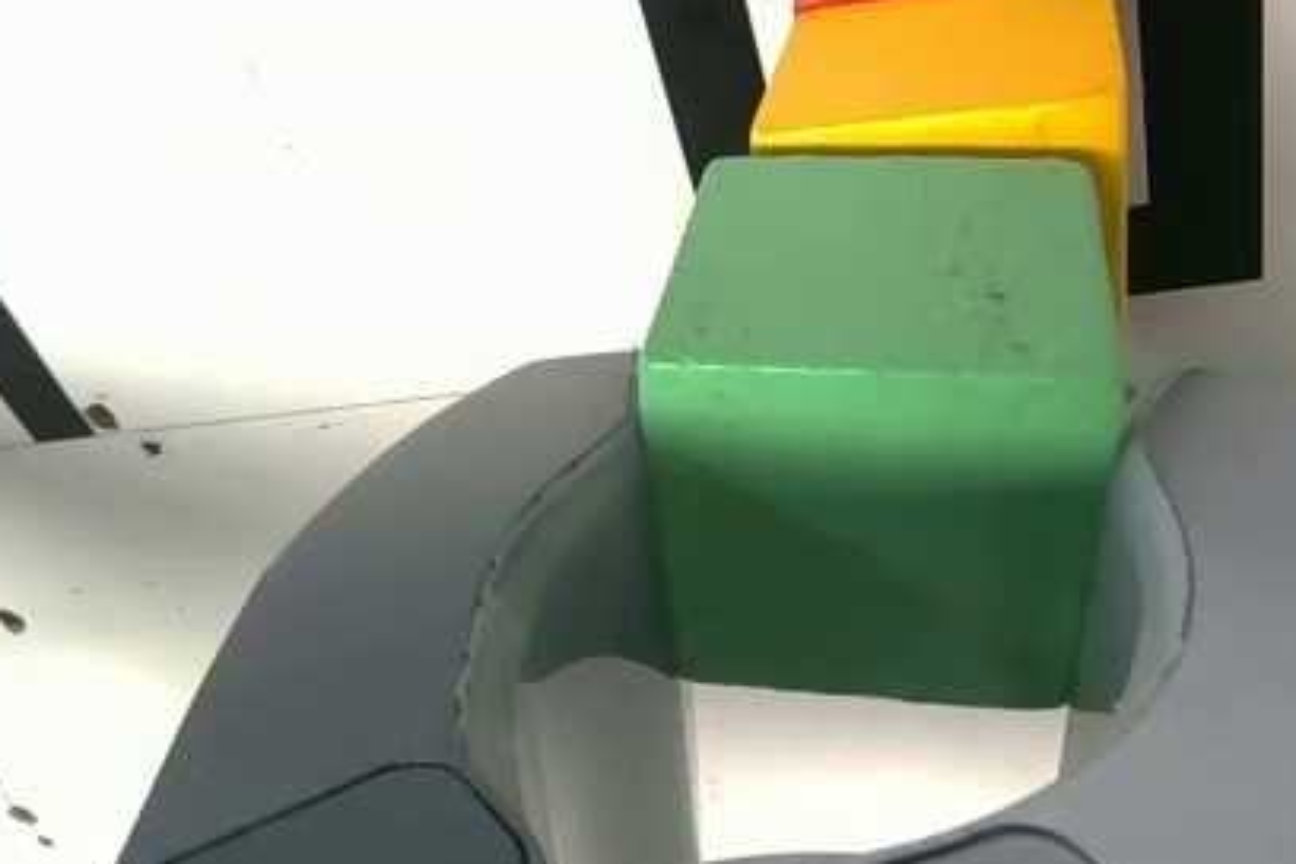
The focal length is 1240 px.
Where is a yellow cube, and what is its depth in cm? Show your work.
Position in the image: (1008, 65)
Endpoints: (754, 139), (1126, 139)
Size in the image = 1126 − 754 = 372 px
Real size ≈ 3.8 cm
Distance = focal length × real size / size in the image = 1240 × 3.8 / 372 = 12.7 cm
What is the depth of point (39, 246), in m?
0.27
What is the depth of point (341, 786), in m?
0.07
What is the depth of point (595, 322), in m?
0.26
